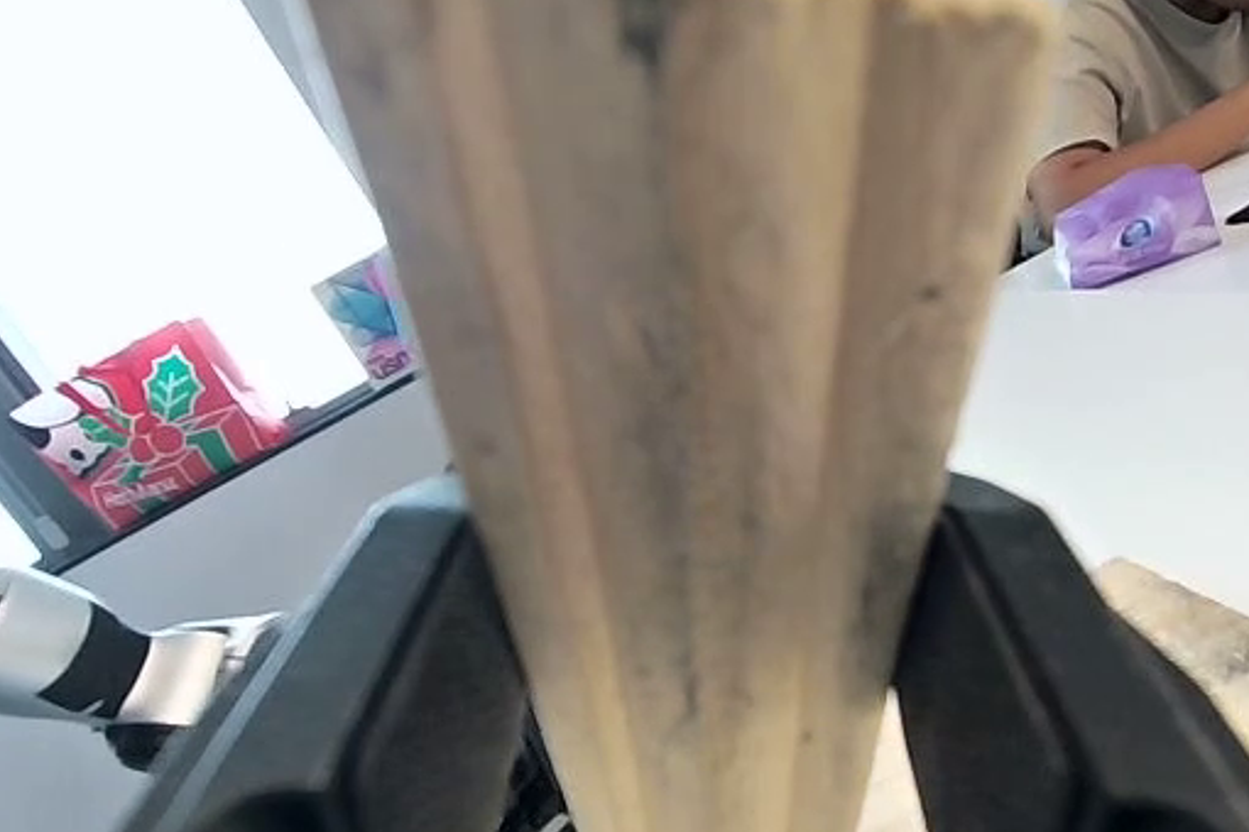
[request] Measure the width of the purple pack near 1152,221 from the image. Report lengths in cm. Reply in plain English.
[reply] For the purple pack near 1152,221, the width is 8.3 centimeters.
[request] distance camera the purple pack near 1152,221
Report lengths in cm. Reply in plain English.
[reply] The photo places the purple pack near 1152,221 at a depth of 63.2 centimeters.
